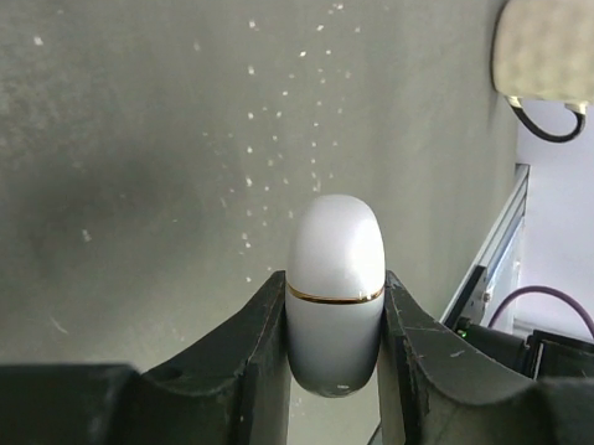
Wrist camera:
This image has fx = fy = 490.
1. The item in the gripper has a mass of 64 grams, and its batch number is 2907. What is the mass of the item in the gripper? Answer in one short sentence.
Its mass is 64 grams.
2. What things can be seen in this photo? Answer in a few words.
A held object, black gripper fingers, a grey surface, cables
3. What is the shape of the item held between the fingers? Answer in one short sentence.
It is a long, rounded shape like a capsule.
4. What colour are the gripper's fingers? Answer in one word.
Black
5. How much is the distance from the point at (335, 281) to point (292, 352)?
Around 2.2 centimetres, point to point.
